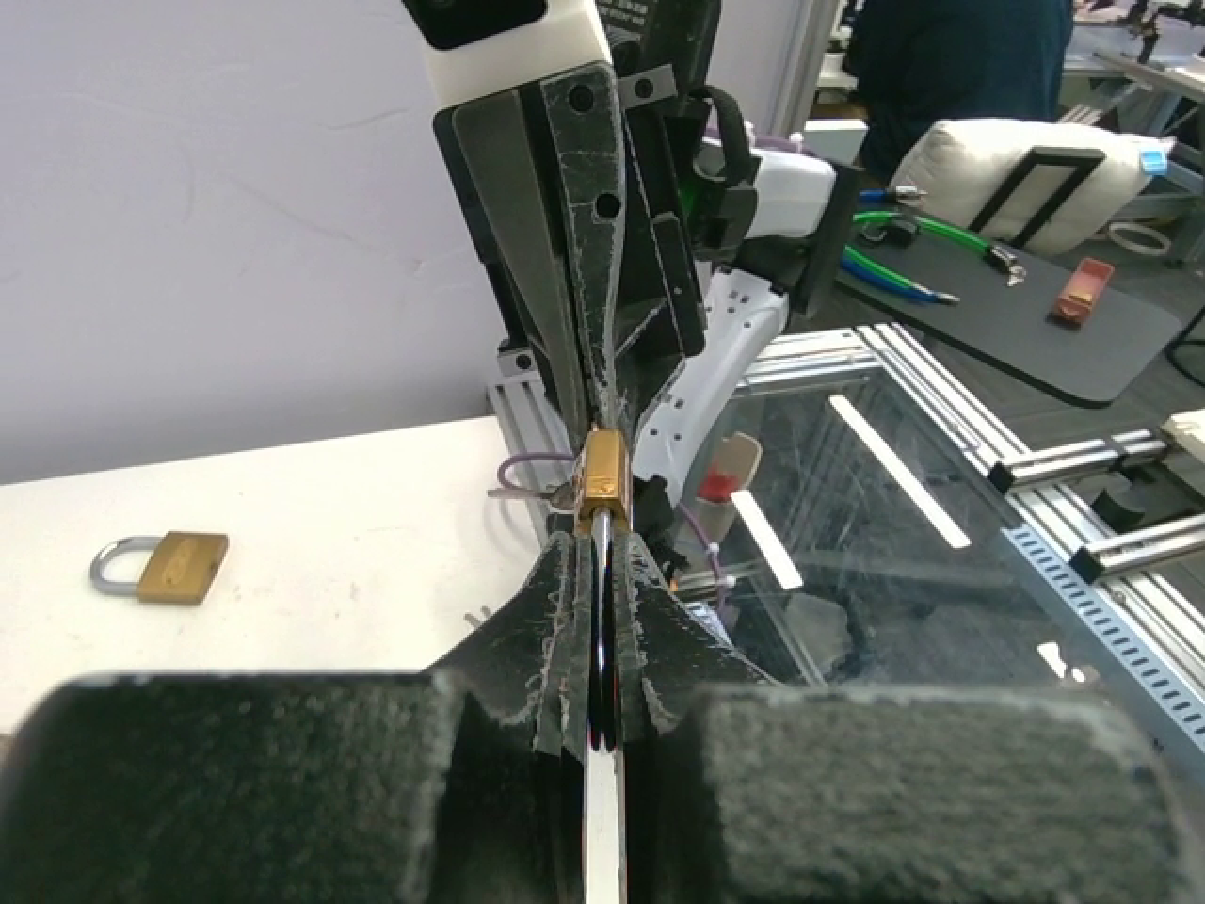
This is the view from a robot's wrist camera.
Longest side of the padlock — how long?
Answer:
About 108 millimeters
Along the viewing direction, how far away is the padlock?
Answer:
About 612 millimeters
